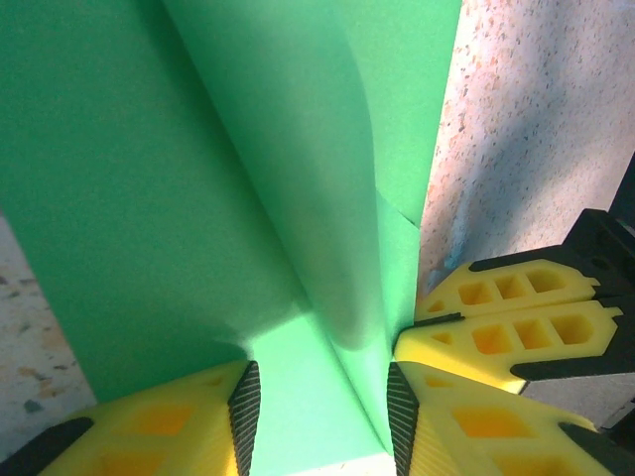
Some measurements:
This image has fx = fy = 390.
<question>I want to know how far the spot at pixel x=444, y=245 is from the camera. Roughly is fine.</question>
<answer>Approximately 6 inches.</answer>
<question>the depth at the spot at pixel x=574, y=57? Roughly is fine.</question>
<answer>Approximately 7 inches.</answer>
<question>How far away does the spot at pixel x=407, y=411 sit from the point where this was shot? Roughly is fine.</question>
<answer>Approximately 3 inches.</answer>
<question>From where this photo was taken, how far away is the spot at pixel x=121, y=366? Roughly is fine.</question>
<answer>Approximately 3 inches.</answer>
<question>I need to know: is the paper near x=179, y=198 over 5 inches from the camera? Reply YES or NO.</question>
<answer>NO.</answer>
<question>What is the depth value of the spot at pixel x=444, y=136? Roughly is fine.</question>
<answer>Approximately 5 inches.</answer>
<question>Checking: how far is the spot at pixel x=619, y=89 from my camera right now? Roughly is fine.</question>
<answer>Approximately 11 inches.</answer>
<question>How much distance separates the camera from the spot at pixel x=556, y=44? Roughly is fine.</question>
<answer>Approximately 6 inches.</answer>
